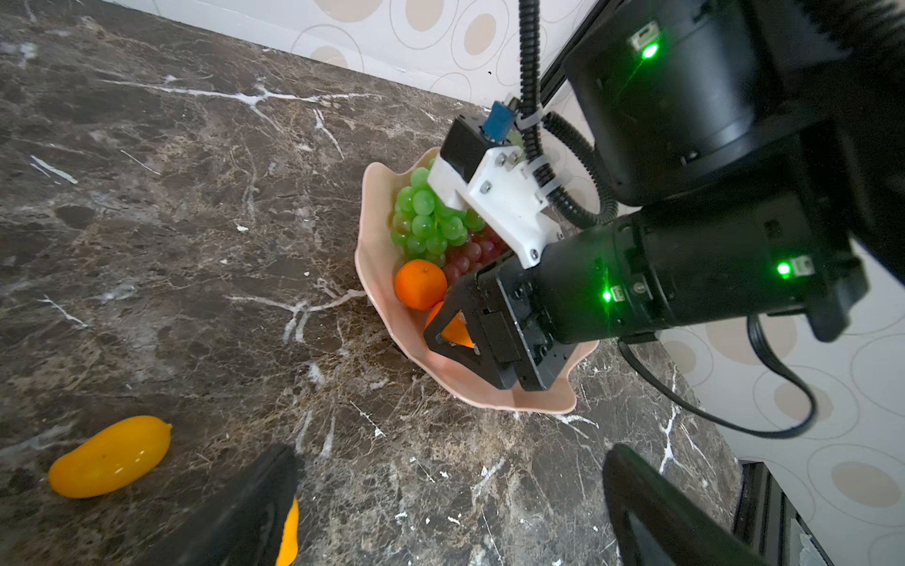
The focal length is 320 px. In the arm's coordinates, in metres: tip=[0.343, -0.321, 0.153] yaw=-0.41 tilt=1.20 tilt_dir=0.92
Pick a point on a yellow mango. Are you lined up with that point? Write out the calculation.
Yellow mango: at (110, 455)
Where the gripper would land if lowered straight down: (323, 508)
Gap right in the picture ≈ -0.102 m
Gap up in the picture ≈ 0.014 m
Picture right, in the arm's axes = (cos(yaw), sin(yaw)) = (cos(-0.41), sin(-0.41)) = (0.917, -0.399)
Picture up, in the arm's axes = (-sin(yaw), cos(yaw)) = (0.399, 0.917)
Move = gap right * picture right + gap up * picture up = -0.102 * (0.917, -0.399) + 0.014 * (0.399, 0.917) = (-0.088, 0.054) m
New position = tip + move = (0.343, -0.321) + (-0.088, 0.054) = (0.255, -0.267) m
Length of the move = sqrt((-0.088)^2 + 0.054^2) = 0.103 m
Lined up (within 0.02 m)? 0.103 >= 0.02, so no
